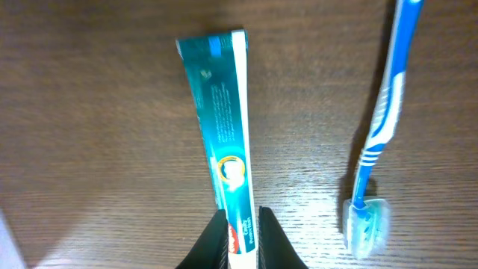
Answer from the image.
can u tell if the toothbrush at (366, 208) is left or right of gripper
Right.
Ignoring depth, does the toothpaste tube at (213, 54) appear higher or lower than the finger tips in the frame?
Higher.
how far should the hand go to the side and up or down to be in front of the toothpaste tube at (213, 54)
Left 0.01 m and up 0.06 m.
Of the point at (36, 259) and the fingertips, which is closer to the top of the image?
The fingertips.
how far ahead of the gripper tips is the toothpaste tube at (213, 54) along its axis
0.04 m.
